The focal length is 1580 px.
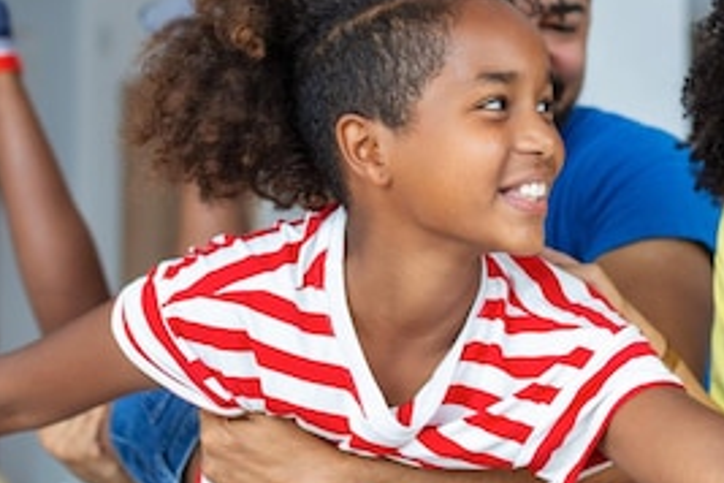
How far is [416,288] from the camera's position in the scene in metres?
1.32

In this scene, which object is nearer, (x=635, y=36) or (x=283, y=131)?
(x=283, y=131)

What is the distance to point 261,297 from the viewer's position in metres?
1.35

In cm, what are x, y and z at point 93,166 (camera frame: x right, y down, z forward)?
(-115, -32, 704)

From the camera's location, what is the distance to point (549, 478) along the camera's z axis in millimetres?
1305

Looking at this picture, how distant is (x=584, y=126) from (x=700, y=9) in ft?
13.1

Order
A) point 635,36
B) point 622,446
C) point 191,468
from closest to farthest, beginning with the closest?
point 622,446 < point 191,468 < point 635,36

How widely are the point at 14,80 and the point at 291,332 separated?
35.5 inches

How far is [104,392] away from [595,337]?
1.57 ft

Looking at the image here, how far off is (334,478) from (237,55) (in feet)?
1.31

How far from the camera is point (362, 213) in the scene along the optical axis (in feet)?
4.53

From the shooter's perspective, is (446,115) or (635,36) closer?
(446,115)

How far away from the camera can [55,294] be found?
1952 millimetres

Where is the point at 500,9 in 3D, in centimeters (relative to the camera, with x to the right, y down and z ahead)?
(12, -20, 134)

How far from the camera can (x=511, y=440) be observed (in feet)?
4.24

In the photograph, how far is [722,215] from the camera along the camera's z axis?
161 cm

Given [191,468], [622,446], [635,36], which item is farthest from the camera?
[635,36]

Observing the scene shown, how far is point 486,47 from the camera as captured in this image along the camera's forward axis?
51.6 inches

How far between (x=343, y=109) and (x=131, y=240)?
549cm

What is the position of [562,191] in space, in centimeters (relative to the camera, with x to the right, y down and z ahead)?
(23, -6, 178)

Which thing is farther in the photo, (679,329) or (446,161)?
(679,329)

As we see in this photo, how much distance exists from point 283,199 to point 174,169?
0.35 feet

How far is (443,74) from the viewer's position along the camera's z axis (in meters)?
1.31
